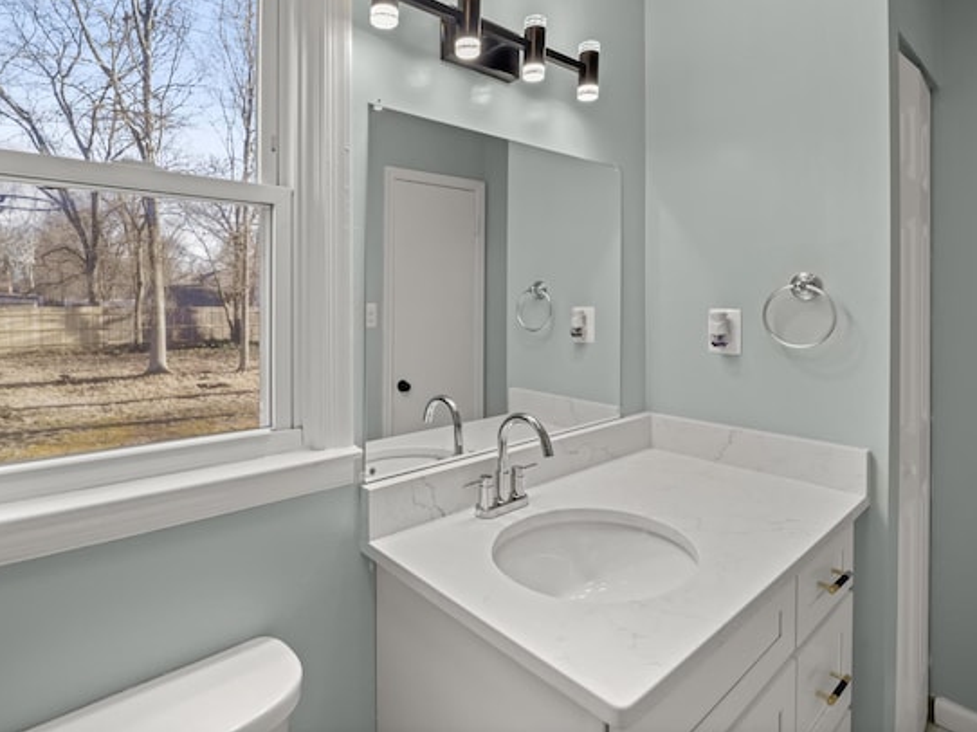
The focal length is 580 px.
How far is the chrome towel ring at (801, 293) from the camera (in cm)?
160.7
